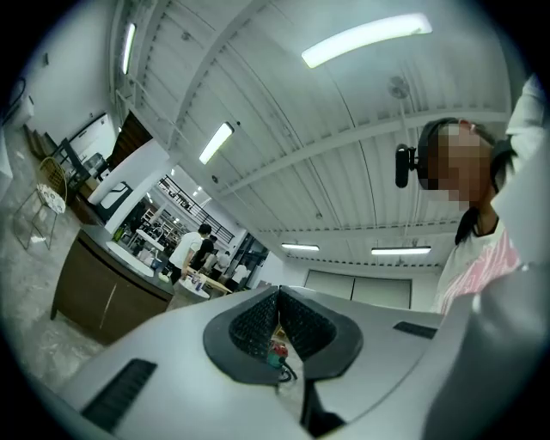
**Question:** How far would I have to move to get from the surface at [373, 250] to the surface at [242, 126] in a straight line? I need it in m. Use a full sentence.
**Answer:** Taking depth into account, the surface at [373, 250] and the surface at [242, 126] are 3.155m apart.

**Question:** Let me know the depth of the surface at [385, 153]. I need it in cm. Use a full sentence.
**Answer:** In camera coordinates, the surface at [385, 153] has a depth of 117.1cm.

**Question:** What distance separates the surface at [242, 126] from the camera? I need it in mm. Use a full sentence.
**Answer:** Seen from the camera, the surface at [242, 126] lies at a depth of 1673mm.

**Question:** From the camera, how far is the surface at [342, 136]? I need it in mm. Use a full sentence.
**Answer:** The z-distance from the camera to the surface at [342, 136] is 1193mm.

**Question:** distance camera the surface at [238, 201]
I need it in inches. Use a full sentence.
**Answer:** Along the camera's viewing axis, the surface at [238, 201] is 136.3in out.

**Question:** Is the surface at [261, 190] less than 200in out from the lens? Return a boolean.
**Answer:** true

